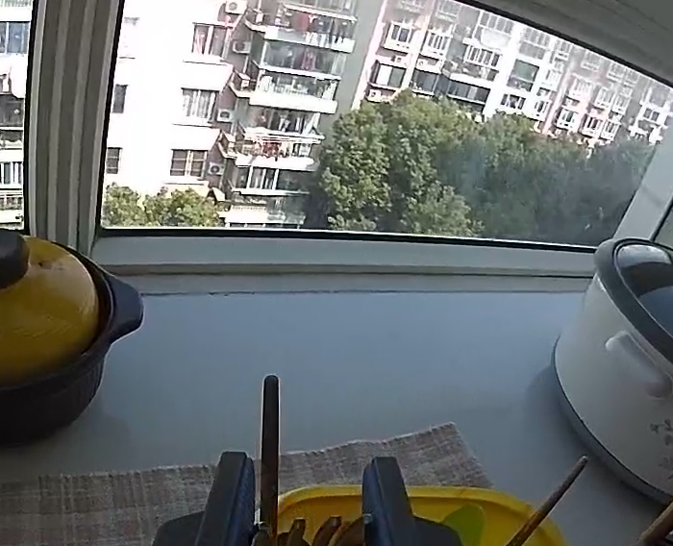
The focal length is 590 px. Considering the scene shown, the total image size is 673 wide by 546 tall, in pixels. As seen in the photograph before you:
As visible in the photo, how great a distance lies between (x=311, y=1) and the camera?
486 mm

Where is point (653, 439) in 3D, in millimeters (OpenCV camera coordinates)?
(264, 132, 426)

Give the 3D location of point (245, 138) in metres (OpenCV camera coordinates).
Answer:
(-0.085, -0.128, 0.547)

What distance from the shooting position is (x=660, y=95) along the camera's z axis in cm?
71.5

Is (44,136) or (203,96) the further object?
(203,96)

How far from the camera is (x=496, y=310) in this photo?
0.676 metres

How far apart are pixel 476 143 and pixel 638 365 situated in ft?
1.083

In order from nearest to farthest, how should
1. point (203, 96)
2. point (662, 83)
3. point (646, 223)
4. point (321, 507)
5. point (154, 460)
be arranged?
point (321, 507), point (154, 460), point (203, 96), point (662, 83), point (646, 223)

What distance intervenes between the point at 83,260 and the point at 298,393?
0.199 m

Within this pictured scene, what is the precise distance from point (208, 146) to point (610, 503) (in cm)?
48.8

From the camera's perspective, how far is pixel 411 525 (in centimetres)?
9.1

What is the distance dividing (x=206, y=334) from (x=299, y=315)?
9.7 cm

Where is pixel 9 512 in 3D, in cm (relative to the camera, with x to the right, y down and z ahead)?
(-20.1, 14.5, 30.2)

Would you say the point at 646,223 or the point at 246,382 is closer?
the point at 246,382

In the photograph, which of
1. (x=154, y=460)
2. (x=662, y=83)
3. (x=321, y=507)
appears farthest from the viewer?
(x=662, y=83)

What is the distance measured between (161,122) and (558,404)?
46.4cm

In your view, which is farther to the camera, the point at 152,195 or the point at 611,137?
the point at 611,137

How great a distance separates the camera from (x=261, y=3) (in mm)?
472

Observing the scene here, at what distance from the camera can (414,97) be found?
0.587 meters

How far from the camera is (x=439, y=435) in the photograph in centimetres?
46.1

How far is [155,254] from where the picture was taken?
54.7cm

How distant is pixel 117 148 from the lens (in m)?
0.501

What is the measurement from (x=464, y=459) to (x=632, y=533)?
0.562 feet
